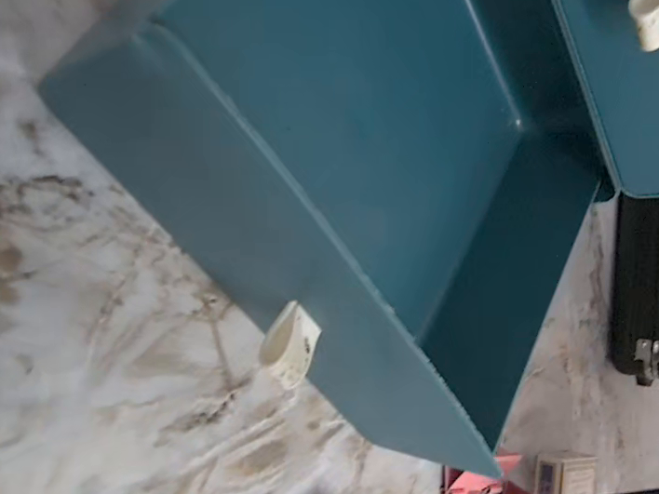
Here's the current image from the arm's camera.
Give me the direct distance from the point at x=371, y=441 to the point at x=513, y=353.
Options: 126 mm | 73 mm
73 mm

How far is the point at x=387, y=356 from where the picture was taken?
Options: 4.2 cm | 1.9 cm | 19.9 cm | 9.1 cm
19.9 cm

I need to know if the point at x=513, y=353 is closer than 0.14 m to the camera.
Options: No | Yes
No

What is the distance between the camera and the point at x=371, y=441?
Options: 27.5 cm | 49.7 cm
27.5 cm

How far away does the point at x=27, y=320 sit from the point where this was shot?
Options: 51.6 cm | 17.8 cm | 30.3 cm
17.8 cm

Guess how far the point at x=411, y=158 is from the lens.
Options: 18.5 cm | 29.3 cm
29.3 cm

